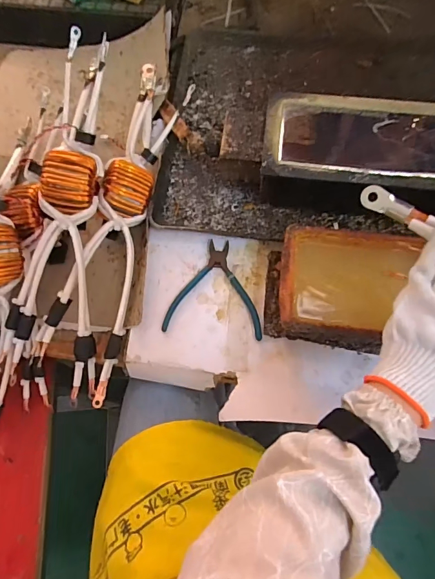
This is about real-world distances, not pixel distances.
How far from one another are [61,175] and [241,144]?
0.234m

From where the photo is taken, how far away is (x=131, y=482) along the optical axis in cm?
46.5

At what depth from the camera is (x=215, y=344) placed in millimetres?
503

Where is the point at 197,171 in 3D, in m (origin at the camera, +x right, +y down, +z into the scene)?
(-0.031, -0.181, 0.597)

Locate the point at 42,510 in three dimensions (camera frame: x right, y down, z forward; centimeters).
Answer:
(-22.8, 28.9, 51.0)

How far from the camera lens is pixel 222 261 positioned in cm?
53.6

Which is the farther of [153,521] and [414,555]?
[414,555]

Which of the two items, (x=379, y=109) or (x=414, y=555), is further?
(x=414, y=555)

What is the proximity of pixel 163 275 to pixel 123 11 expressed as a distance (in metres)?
0.490

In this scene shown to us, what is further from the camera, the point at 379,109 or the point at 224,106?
the point at 224,106

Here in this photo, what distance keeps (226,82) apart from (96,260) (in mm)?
375

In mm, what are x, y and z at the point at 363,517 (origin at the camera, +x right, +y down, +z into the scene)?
(94, 147, 251)

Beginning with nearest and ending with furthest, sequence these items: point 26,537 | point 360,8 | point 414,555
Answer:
point 26,537 → point 360,8 → point 414,555

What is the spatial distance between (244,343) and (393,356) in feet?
0.691

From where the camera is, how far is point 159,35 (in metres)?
0.618

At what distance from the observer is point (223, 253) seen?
0.546 metres

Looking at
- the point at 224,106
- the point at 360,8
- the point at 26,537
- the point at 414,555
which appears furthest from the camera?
the point at 414,555

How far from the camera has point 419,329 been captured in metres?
0.317

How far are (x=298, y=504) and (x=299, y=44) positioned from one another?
2.372 ft

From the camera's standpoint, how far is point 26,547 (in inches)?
19.41

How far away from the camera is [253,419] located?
1.494 ft

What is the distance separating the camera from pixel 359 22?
2.373 feet

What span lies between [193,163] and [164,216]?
0.102m
